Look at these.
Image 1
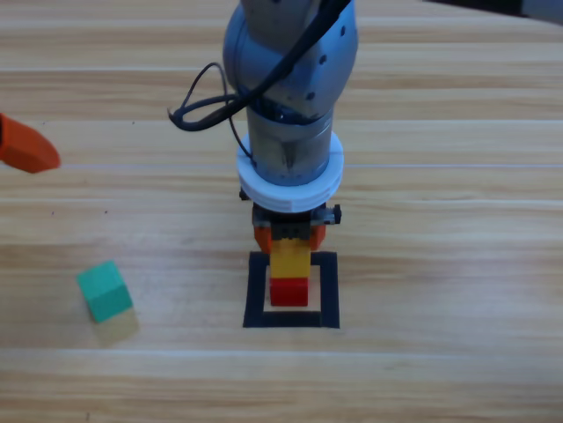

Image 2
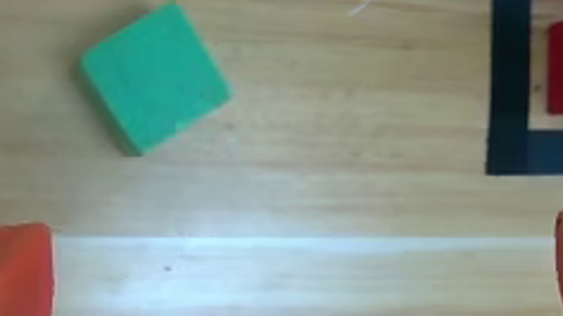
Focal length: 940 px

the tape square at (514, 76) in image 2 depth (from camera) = 15.9 inches
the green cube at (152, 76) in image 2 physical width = 1.7 inches
